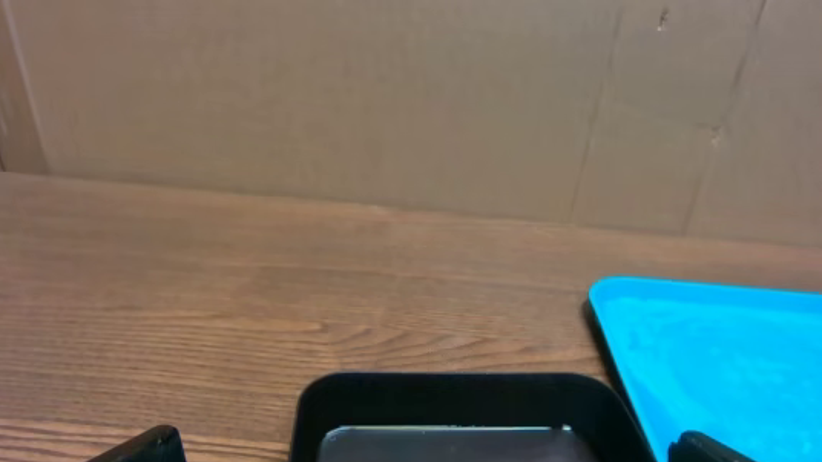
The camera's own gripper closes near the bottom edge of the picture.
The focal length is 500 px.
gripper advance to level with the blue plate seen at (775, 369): 0.253 metres.
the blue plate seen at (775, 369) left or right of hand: Right.
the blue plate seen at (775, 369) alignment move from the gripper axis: 0.278 metres to the right, 0.167 metres down.
